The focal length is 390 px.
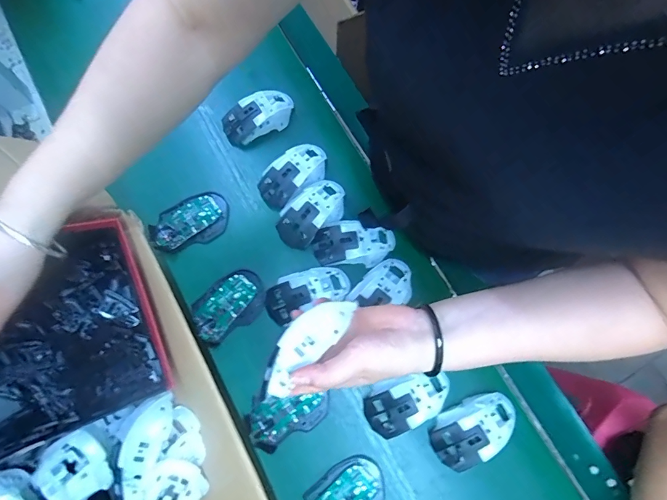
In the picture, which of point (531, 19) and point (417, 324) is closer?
point (531, 19)

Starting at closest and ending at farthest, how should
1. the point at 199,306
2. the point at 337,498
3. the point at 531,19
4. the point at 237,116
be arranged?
the point at 531,19 → the point at 337,498 → the point at 199,306 → the point at 237,116

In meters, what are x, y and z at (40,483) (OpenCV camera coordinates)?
(-0.276, 0.219, 0.359)

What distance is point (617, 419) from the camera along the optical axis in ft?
2.565

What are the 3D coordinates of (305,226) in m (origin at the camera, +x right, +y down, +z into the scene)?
(-0.039, -0.033, 0.543)

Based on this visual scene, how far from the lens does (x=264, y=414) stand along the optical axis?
49.9 centimetres

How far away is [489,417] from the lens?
48.4cm

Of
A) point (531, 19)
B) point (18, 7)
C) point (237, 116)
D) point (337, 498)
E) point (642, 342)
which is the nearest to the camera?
point (531, 19)

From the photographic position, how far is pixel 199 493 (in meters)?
0.398

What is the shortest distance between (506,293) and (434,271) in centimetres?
24.9

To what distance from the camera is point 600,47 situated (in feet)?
0.581

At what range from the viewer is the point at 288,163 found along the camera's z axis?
0.560 meters

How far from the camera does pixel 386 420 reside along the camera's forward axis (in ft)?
1.586

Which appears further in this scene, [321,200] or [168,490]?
[321,200]

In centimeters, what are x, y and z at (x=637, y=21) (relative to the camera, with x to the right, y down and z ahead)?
(12.8, -9.6, 16.5)

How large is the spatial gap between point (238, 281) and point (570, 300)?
397mm

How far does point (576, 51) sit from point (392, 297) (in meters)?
0.367

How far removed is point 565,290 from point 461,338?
0.298 feet

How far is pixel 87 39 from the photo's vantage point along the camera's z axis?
2.496ft

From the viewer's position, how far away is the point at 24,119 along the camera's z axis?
2.040 feet

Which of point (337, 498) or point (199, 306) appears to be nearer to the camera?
point (337, 498)

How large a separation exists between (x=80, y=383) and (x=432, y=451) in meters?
0.424

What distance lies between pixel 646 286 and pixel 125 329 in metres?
0.477
